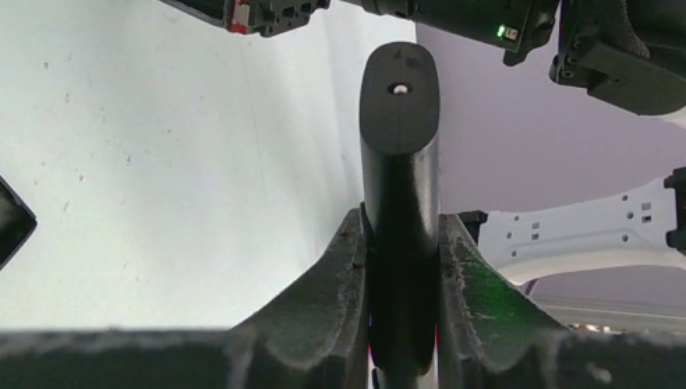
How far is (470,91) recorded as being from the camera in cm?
86.0

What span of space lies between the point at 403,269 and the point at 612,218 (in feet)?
1.333

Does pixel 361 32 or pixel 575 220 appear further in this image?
pixel 361 32

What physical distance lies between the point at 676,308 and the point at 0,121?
90.8 centimetres

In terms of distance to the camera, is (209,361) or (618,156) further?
(618,156)

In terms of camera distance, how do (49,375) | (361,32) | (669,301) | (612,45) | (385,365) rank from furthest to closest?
1. (669,301)
2. (361,32)
3. (612,45)
4. (385,365)
5. (49,375)

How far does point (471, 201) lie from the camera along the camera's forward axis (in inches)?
36.90

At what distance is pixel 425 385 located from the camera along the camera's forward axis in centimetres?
13.5

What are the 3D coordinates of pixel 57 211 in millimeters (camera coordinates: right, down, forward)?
(-128, 7, 291)

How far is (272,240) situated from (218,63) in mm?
147

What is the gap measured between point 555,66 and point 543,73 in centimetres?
61.6

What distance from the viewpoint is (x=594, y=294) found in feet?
2.972

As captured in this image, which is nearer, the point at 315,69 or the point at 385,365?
the point at 385,365

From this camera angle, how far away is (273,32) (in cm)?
27.4

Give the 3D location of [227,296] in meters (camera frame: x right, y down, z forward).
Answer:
(-0.076, 0.068, 0.424)

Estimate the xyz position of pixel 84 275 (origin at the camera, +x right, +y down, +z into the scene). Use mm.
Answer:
(-123, 38, 308)

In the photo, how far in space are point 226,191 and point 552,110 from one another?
57.3 cm

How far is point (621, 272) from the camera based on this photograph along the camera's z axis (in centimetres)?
87.4

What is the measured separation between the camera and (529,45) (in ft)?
0.781

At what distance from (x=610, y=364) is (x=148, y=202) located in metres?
0.335

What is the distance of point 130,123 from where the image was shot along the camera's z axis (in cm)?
32.9

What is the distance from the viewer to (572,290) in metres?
0.917

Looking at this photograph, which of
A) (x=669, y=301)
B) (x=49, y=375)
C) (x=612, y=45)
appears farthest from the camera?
(x=669, y=301)
